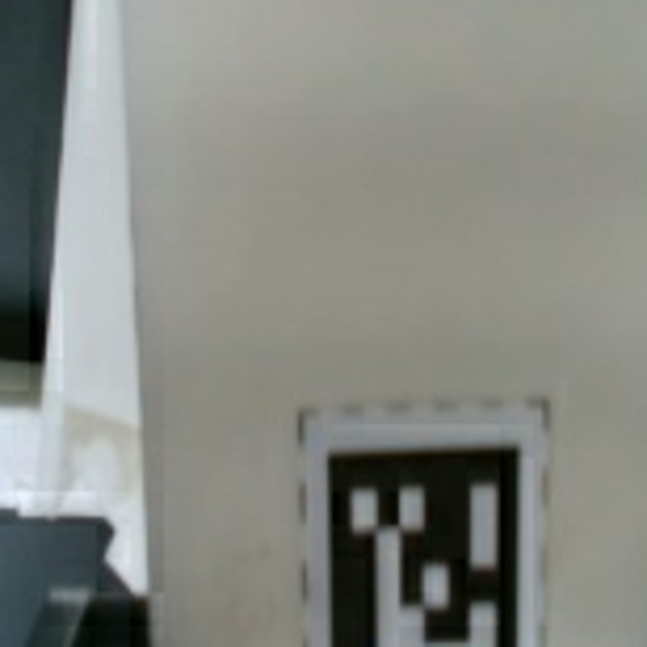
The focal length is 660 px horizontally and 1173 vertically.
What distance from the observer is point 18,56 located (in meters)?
0.24

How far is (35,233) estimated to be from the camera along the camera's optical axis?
0.25 meters

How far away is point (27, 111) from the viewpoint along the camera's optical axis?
0.813 ft

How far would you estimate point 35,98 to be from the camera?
0.25 metres

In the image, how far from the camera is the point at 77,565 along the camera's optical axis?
270 millimetres

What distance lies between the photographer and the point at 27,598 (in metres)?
0.27

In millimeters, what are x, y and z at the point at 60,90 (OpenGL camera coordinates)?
(-94, 47, -246)

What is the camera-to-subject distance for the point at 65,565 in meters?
0.27

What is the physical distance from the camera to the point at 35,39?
244 mm
